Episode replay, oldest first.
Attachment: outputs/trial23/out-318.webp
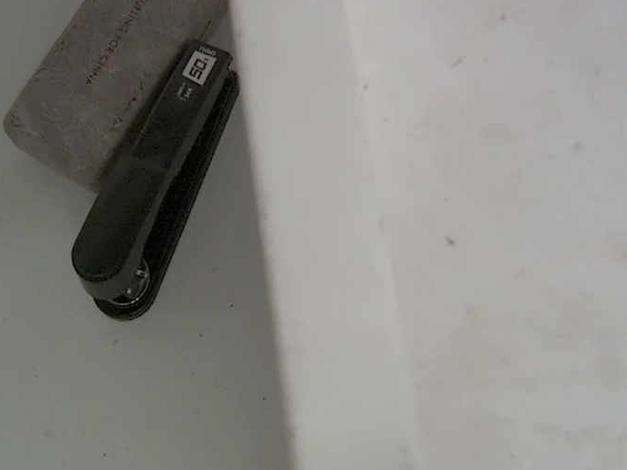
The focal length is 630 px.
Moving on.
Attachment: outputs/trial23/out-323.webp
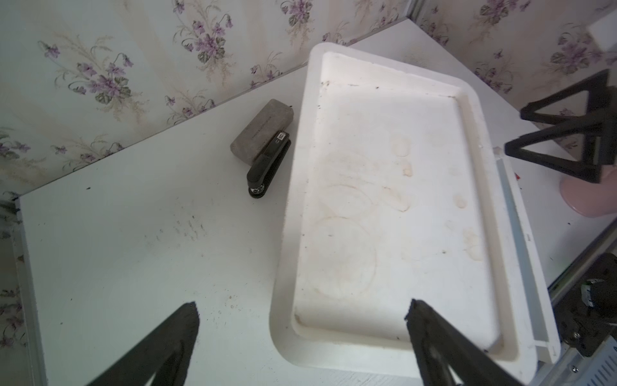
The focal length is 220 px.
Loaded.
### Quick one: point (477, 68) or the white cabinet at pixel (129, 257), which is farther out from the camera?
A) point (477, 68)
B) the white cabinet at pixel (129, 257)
A

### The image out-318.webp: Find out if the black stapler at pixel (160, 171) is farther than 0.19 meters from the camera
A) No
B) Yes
B

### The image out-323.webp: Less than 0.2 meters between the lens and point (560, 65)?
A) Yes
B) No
B

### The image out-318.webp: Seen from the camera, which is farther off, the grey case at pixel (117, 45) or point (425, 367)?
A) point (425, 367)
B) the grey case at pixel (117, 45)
B

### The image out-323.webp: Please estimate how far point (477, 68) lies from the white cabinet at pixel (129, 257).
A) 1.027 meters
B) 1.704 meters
A

